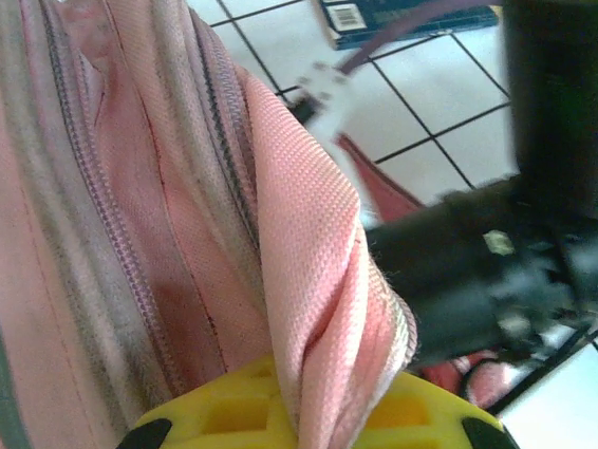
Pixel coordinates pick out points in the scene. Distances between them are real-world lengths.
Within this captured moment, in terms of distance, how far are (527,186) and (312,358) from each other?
0.308 ft

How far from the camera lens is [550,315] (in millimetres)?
131

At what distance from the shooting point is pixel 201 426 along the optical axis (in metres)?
0.063

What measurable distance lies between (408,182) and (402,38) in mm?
166

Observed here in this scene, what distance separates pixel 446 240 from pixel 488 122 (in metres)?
0.298

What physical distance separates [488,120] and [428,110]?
58mm

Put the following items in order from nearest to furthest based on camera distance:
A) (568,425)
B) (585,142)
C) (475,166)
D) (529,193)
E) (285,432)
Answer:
(285,432), (585,142), (529,193), (568,425), (475,166)

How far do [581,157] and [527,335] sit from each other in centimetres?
6.6

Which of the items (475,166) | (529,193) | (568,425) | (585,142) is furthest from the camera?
(475,166)

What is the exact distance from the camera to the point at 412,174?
1.155 ft

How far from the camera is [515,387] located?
0.945ft

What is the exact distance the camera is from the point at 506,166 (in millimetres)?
366

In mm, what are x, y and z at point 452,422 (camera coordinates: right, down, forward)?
(24, 30, 64)

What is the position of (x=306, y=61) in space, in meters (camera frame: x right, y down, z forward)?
(0.007, -0.153, 0.392)

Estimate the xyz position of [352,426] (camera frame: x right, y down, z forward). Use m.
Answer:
(0.008, 0.030, 0.061)

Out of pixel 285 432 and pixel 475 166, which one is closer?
pixel 285 432

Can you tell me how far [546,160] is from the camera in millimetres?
105

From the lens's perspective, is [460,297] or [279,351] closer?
[279,351]

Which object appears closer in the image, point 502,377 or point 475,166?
point 502,377

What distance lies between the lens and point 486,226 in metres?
0.132

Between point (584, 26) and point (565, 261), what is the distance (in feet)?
0.239

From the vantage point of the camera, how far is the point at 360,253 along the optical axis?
0.067 m

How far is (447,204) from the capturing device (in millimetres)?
144
